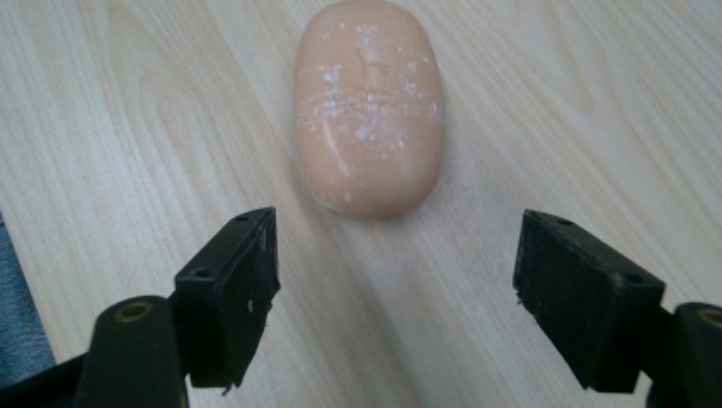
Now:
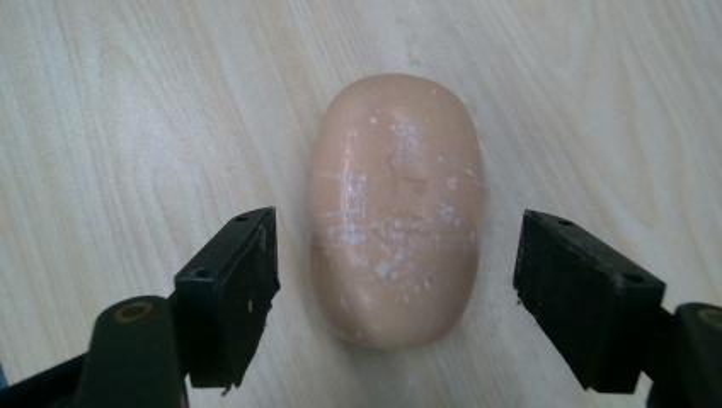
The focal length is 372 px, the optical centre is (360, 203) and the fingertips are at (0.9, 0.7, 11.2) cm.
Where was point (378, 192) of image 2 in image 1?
[351, 76]
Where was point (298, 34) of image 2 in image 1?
out of view
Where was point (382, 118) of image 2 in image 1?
[349, 22]
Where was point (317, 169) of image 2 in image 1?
[300, 68]
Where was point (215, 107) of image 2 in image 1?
[209, 48]
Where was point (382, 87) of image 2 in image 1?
[347, 4]
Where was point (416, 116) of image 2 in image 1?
[376, 19]
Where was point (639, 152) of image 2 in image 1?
[570, 58]
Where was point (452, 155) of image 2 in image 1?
[409, 46]
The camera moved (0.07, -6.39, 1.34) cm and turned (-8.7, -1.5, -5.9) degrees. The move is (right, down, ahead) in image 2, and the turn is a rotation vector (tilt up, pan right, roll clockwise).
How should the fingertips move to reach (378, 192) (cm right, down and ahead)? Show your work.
Match in image 1: (351, 76)
Lens distortion: small
Without the rotation = (351, 76) rotated by (8.7, 1.5, 5.9) degrees = (377, 9)
Parallax in y = 9 - 192 = -183 px
Pixels from centre = 9 - 203 = -194 px
Depth = (focal length * move down - pixels from centre * move ahead) / parallax = (372 * (-6.39) - (-194) * 1.34) / (-183) = (-2377.08 - (-259.96)) / (-183) = -2117.12 / (-183) = 11.6 cm
Right of the camera = (x - centre x) * depth / focal length = (378 - 360) * 11.6 / 372 = 0.6 cm
Down from the camera = (y - centre y) * depth / focal length = (192 - 203) * 11.6 / 372 = -0.3 cm
From the fingertips = (right, down, depth) - fingertips = (0.6, -0.3, 11.6) - (0.9, 0.7, 11.2) = (-0.3, -1.0, 0.4) cm
Between the fingers? maybe
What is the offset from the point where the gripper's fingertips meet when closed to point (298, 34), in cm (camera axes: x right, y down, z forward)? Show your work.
Match in image 1: out of view, so can't triangulate
Depth by eye ≈ 14.5 cm
Right of the camera = (x - centre x) * depth / focal length = (298 - 360) * 14.5 / 372 = -2.4 cm
Down from the camera = (y - centre y) * depth / focal length = (34 - 203) * 14.5 / 372 = -6.6 cm
From the fingertips = (right, down, depth) - fingertips = (-2.4, -6.6, 14.5) - (0.9, 0.7, 11.2) = (-3.3, -7.3, 3.3) cm
Between the fingers? no
